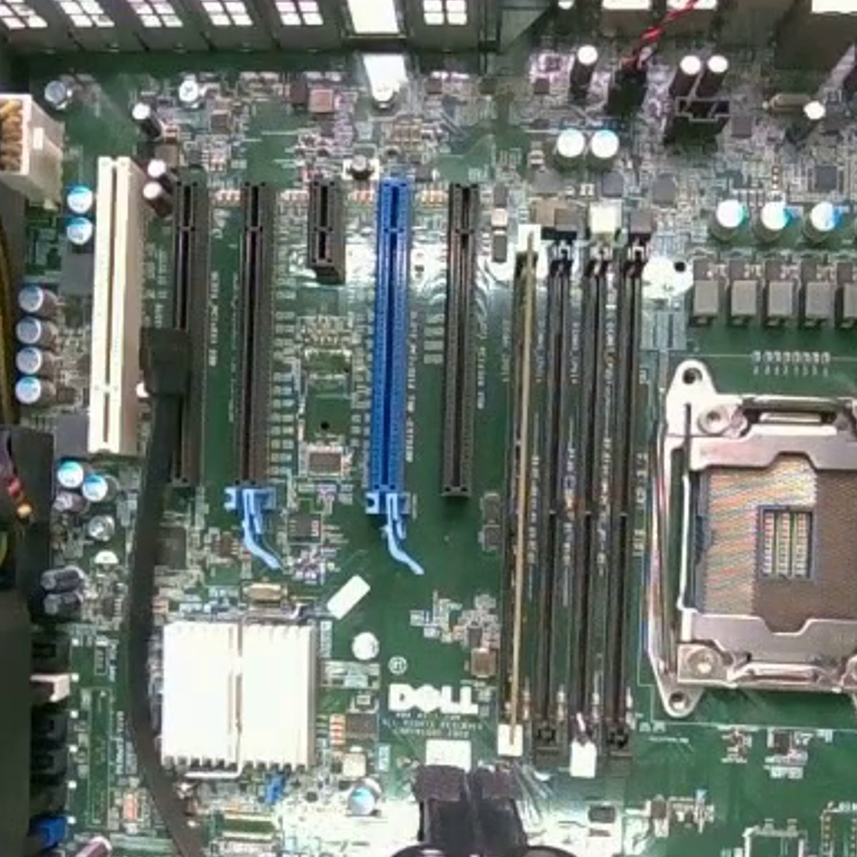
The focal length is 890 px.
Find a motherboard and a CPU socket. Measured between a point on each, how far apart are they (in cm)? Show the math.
Motherboard: pixel (582, 492), depth ≈ 25.7 cm
CPU socket: pixel (786, 546), depth ≈ 25.6 cm
Difference in the image plane ≈ 6.1 cm
Depth difference = 25.7 − 25.6 = 0.1 cm
Straight-line distance = √(difference in the image plane² + depth difference²) = √(6.1² + 0.1²) = 6.1 cm
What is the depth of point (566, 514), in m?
0.261
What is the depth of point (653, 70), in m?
0.259
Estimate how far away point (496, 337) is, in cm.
26.3
